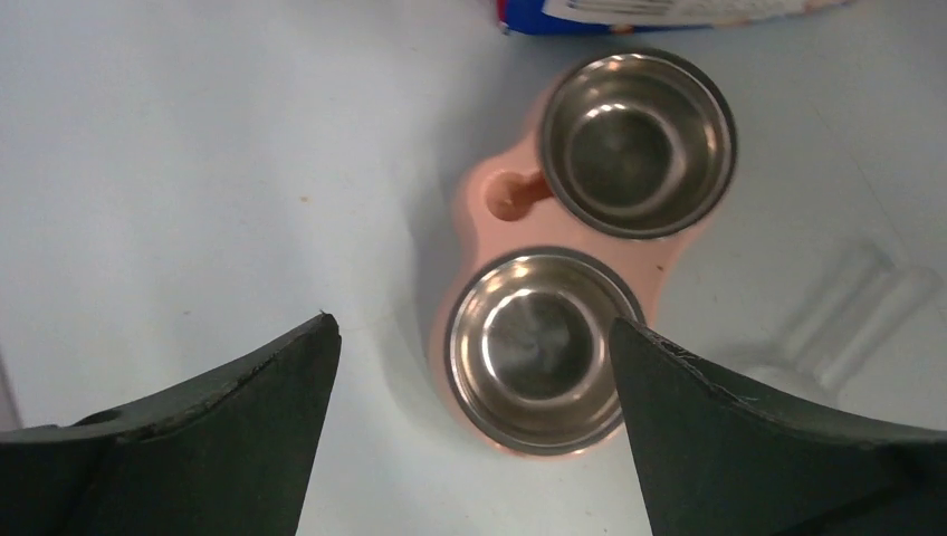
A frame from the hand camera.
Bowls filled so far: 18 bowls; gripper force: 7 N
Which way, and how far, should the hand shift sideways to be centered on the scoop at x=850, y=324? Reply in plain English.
Roughly 28.7 centimeters right.
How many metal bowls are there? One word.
Two
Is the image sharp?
No, it's somewhat blurry.
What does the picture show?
A pink pet-feeder-style holder with two round metal bowls sits on a pale surface between dark gripper fingers, with a clear plastic item to the right and part of a colourful package at the top.
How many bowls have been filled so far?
18 bowls
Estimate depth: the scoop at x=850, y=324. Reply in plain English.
Somewhere near 36.1 centimeters.
